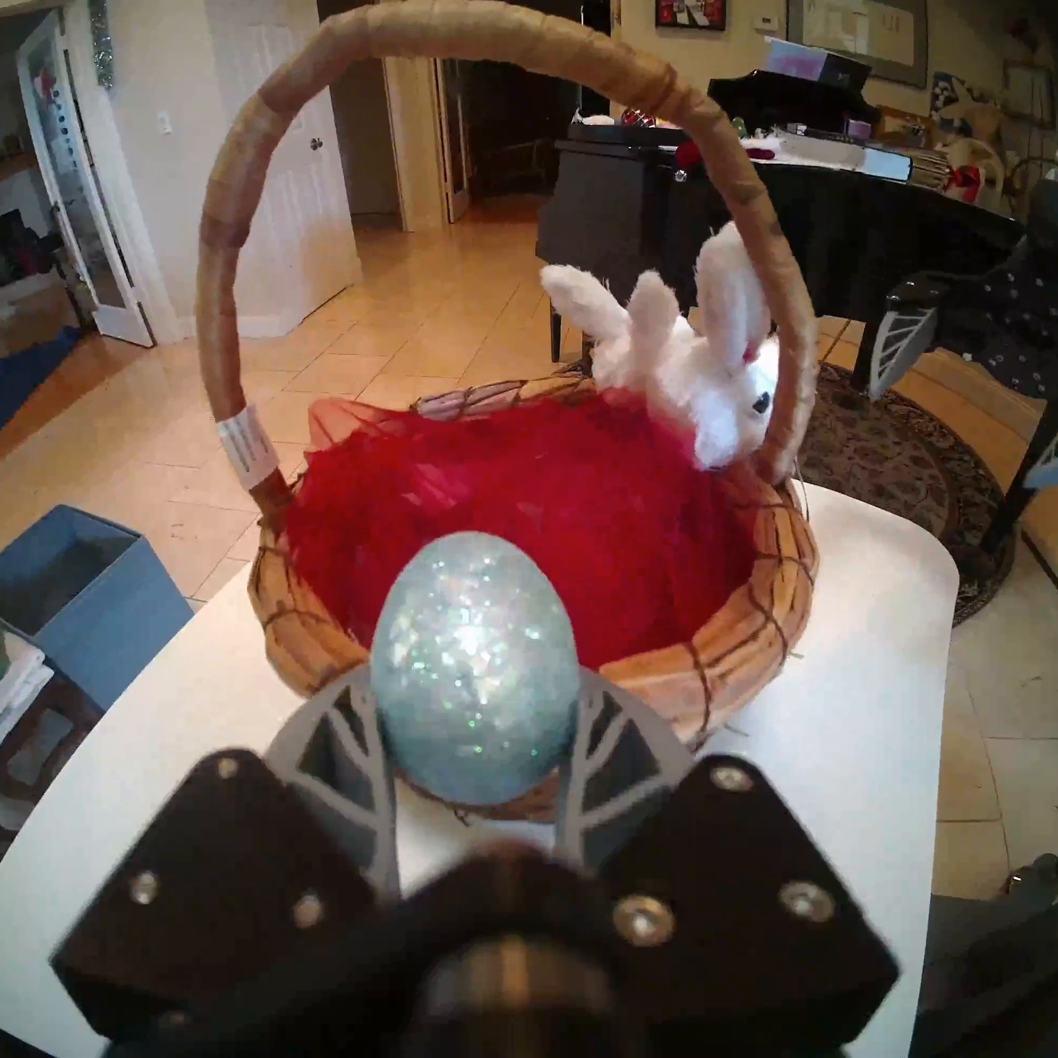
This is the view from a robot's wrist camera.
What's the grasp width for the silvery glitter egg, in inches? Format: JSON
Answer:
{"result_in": 1.5}
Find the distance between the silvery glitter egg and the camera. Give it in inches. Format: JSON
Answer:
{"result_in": 3.4}
